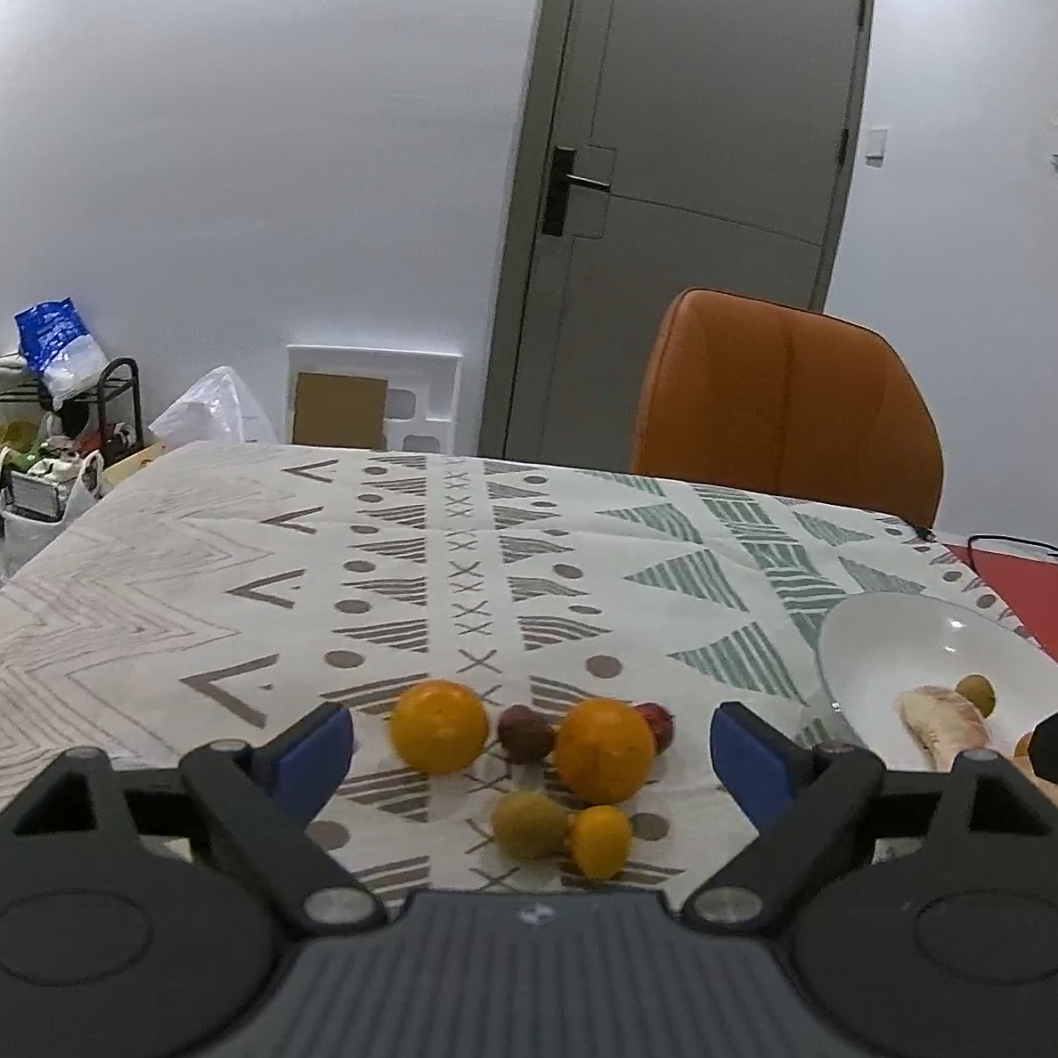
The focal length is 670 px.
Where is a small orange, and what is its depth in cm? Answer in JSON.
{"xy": [440, 717], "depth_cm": 25.0}
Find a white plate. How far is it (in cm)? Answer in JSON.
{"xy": [885, 645], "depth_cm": 35.6}
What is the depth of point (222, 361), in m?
1.629
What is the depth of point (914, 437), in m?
0.810
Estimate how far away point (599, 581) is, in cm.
40.9
